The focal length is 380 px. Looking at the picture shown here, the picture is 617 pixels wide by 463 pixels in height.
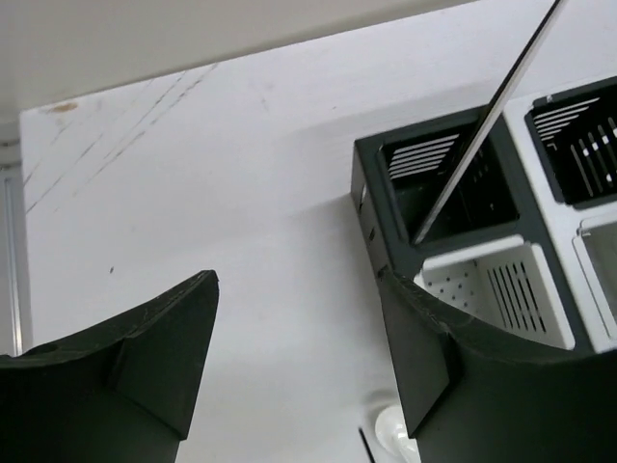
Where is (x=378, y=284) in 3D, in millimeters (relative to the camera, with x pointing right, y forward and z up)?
(66, 372, -46)

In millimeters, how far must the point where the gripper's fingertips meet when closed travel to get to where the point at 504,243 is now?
168

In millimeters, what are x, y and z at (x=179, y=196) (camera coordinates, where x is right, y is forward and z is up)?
(-144, 413, 45)

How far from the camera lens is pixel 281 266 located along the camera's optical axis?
0.390m

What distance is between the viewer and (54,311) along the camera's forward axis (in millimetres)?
401

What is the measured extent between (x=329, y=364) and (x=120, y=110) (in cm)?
37.1

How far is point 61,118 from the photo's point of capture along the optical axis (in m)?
0.442

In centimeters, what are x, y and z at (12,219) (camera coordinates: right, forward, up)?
(-35.2, 43.9, 2.1)

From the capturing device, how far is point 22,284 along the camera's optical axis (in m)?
0.424

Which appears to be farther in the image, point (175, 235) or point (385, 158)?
point (175, 235)

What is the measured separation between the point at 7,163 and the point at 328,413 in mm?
474

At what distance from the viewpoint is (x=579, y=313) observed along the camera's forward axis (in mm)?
239

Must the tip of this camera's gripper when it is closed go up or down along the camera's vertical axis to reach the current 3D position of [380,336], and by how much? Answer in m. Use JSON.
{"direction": "down", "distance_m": 0.081}

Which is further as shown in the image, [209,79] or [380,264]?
[209,79]

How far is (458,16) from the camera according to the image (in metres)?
0.426

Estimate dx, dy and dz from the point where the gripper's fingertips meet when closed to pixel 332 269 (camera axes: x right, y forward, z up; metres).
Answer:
(0.027, 0.236, -0.017)

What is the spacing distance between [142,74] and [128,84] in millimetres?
23

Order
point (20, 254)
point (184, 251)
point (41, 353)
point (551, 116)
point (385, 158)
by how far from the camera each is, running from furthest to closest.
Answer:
1. point (20, 254)
2. point (184, 251)
3. point (551, 116)
4. point (385, 158)
5. point (41, 353)

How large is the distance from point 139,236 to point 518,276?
0.366 meters

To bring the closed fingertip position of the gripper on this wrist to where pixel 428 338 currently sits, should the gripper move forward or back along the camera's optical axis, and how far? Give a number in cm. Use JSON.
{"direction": "back", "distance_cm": 6.2}

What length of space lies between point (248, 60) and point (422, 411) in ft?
1.429

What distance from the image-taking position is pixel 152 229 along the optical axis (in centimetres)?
40.9

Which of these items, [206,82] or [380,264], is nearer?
[380,264]

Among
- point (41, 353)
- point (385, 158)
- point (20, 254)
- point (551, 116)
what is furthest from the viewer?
point (20, 254)

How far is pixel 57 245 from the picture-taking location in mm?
414

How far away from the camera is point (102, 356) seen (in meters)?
0.069

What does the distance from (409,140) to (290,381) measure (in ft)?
0.819
